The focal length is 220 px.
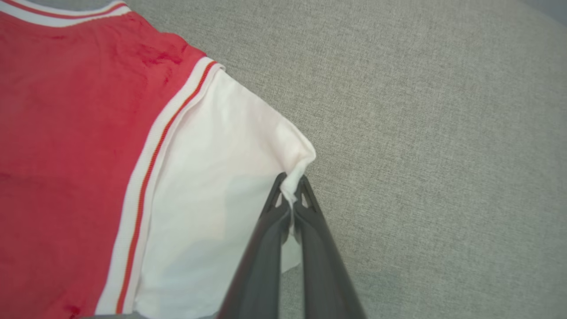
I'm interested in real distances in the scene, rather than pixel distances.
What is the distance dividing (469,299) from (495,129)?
0.128m

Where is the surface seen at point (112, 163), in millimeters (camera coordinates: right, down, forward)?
(-105, 3, 133)

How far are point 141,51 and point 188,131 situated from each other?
0.067 meters

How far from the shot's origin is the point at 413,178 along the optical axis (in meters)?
0.152

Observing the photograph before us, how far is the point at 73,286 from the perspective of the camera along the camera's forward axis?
0.398ft

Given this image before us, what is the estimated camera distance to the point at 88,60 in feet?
0.462

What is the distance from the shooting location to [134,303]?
125mm

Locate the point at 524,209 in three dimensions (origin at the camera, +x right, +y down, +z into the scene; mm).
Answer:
(186, 39, 158)

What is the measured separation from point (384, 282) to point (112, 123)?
205 mm

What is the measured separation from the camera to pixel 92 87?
0.455 feet

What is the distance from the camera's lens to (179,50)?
0.148m

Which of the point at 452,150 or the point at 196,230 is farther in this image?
the point at 452,150

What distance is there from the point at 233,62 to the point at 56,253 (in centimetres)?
16.2

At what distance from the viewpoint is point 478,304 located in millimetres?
146

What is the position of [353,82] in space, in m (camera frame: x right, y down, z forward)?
(0.052, -0.055, 0.159)

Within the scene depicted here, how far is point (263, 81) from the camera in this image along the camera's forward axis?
154 mm

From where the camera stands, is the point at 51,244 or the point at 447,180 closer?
the point at 51,244

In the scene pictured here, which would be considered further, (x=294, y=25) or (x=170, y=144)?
(x=294, y=25)

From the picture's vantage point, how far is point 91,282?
4.81 inches

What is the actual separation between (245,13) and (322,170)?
13.0 cm

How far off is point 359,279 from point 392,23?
0.193 metres
